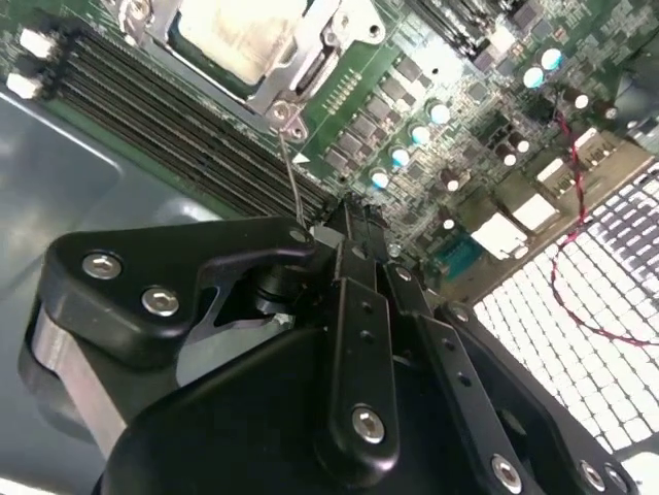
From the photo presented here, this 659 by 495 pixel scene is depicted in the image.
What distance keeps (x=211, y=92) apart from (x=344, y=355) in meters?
0.152

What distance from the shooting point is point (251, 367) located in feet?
0.233

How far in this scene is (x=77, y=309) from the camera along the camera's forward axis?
0.065m

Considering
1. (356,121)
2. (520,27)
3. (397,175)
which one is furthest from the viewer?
(397,175)

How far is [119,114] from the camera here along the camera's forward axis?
0.190 m

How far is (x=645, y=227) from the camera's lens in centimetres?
15.2

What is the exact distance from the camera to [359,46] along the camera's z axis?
0.175m

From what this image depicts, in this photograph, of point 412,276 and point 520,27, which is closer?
point 412,276

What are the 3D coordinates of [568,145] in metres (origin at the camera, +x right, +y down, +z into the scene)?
(0.109, -0.045, 0.184)

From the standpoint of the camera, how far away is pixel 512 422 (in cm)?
9.3

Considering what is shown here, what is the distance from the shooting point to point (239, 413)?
0.062 m

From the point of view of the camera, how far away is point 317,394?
70 millimetres

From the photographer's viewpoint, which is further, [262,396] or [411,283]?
[411,283]

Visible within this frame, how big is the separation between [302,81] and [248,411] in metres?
0.151

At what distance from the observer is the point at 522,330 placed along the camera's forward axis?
0.174 m

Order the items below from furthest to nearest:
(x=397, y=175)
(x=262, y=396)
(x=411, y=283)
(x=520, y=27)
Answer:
(x=397, y=175)
(x=520, y=27)
(x=411, y=283)
(x=262, y=396)

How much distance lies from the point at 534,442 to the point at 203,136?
0.178 meters

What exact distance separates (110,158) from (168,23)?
7.1cm

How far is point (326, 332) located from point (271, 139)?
13.4 cm

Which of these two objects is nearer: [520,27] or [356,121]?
[520,27]

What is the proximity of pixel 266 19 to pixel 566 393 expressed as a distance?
181mm

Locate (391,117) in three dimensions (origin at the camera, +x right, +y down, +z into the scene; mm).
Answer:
(30, -60, 189)

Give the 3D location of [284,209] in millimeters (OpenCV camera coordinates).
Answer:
(-23, -19, 218)
